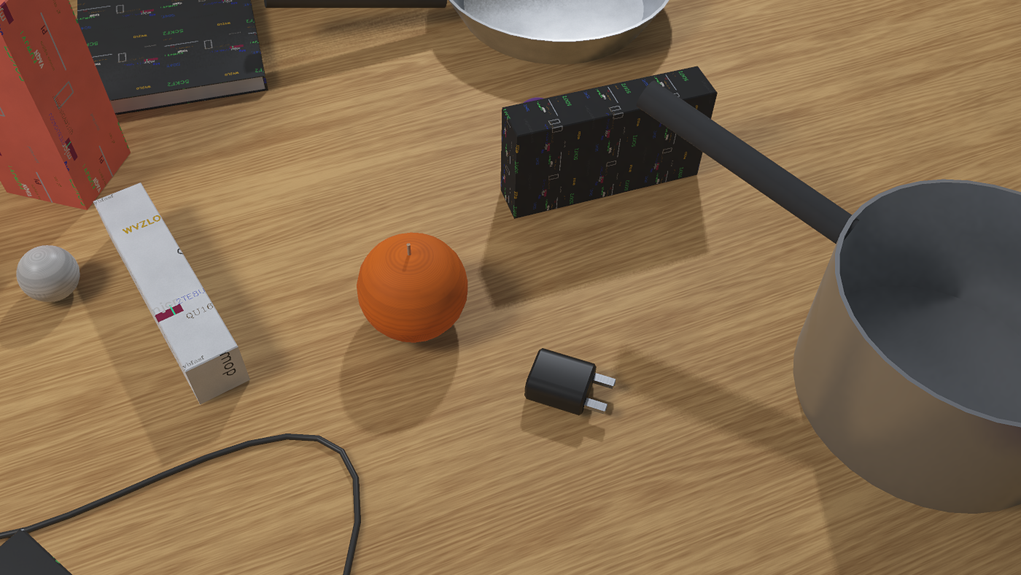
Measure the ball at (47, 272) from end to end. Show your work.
Actual size ≈ 4.2 cm
Edges: (26, 294), (69, 252)
Apparent size = √((69 - 26)² + (294 - 252)²) = 60 px
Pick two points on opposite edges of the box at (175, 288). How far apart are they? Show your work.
Actual size ≈ 3.8 cm
Edges: (146, 304), (196, 277)
Apparent size = √((196 - 146)² + (304 - 277)²) = 57 px
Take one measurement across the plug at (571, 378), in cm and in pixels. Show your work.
Actual size ≈ 3.8 cm
Edges: (562, 409), (578, 358)
Apparent size = √((578 - 562)² + (409 - 358)²) = 53 px
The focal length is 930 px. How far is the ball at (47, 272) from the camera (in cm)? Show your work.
Depth = focal length · actual size / apparent size = 930 · 4.2 / 60 = 65.1 cm
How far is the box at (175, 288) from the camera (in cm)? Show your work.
Depth = focal length · actual size / apparent size = 930 · 3.8 / 57 = 62.0 cm
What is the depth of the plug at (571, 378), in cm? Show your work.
Depth = focal length · actual size / apparent size = 930 · 3.8 / 53 = 66.7 cm
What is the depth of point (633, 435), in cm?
64.5
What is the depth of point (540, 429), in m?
0.65
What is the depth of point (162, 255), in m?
0.68
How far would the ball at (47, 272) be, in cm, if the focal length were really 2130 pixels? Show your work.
Depth = focal length · actual size / apparent size = 2130 · 4.2 / 60 = 149.1 cm
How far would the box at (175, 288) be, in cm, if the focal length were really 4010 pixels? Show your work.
Depth = focal length · actual size / apparent size = 4010 · 3.8 / 57 = 267.3 cm
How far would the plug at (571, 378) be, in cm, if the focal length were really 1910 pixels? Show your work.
Depth = focal length · actual size / apparent size = 1910 · 3.8 / 53 = 136.9 cm
